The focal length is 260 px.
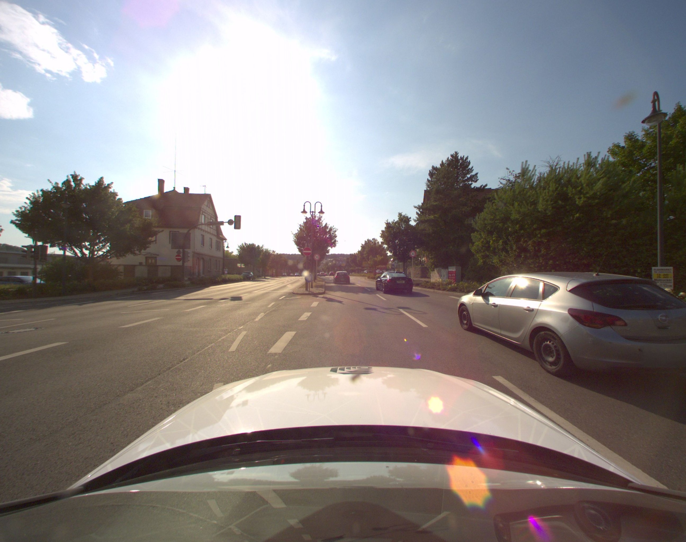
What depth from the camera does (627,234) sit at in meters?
10.3

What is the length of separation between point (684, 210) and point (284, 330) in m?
13.8

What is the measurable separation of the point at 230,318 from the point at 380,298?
7.62 m

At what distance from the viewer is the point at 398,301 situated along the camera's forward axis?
1201 cm

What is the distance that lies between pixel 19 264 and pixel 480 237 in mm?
71746

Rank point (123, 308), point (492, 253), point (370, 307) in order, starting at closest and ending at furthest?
point (370, 307)
point (123, 308)
point (492, 253)

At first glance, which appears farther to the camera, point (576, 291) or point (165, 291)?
point (165, 291)

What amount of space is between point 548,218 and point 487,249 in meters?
4.85

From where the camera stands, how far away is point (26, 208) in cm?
1813

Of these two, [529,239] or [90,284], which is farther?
[90,284]

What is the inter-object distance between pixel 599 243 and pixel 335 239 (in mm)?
23030

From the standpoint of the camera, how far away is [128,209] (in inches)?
889

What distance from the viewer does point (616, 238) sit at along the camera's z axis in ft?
34.9

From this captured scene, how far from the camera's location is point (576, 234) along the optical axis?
12.0 metres

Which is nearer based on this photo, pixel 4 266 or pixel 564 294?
pixel 564 294

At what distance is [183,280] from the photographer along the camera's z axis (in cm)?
2840

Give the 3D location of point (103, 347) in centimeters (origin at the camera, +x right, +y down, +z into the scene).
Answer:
(-502, 157, 526)

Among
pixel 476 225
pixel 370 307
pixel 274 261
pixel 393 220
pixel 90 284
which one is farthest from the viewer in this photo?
pixel 274 261

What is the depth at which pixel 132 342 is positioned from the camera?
5.62 meters

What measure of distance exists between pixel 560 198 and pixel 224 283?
32953 millimetres

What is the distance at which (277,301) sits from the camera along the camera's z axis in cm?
1255

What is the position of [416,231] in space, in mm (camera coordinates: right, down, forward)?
(6856, -3670, 25500)

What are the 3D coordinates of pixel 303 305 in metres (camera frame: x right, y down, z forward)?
(-1.94, 1.56, 11.28)
